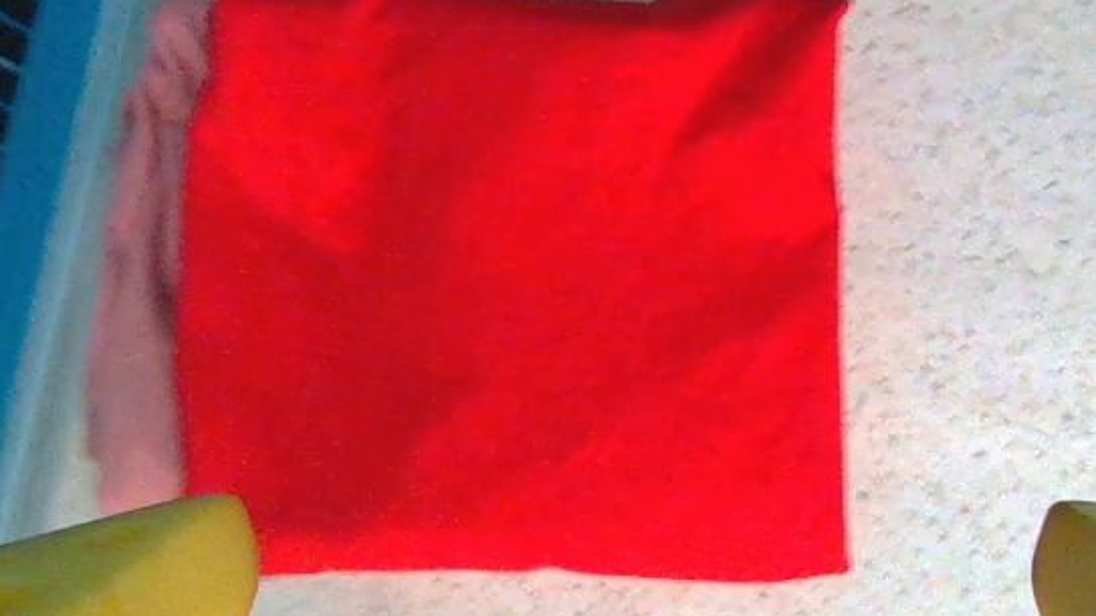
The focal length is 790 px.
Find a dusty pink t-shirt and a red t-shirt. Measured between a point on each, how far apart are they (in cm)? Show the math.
Dusty pink t-shirt: pixel (136, 305), depth ~ 28.1 cm
Red t-shirt: pixel (517, 279), depth ~ 26.7 cm
Difference in the image plane ~ 14.0 cm
Depth difference = 28.1 - 26.7 = 1.4 cm
Total distance = sqrt(difference in the image plane**2 + depth difference**2) = sqrt(14.0**2 + 1.4**2) = 14.1 cm
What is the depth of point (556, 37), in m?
0.27
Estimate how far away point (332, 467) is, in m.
0.26
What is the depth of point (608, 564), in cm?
27.2
